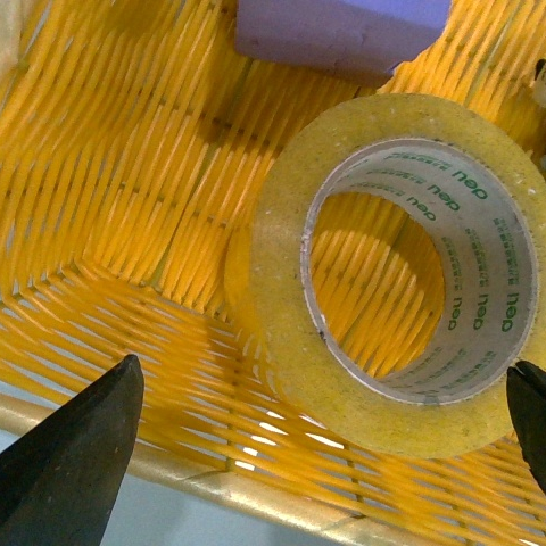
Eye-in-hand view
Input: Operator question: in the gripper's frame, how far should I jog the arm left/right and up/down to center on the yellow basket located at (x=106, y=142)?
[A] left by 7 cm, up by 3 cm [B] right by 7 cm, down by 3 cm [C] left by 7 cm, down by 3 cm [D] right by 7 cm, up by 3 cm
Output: A
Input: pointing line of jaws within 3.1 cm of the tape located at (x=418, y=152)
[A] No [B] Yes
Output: A
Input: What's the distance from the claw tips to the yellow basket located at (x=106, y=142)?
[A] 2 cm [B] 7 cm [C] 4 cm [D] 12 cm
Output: D
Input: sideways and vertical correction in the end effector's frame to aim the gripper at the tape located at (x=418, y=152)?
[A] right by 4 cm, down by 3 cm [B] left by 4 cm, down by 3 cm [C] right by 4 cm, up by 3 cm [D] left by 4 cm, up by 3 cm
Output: C
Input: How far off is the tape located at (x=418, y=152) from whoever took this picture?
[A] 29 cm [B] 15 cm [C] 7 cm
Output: B
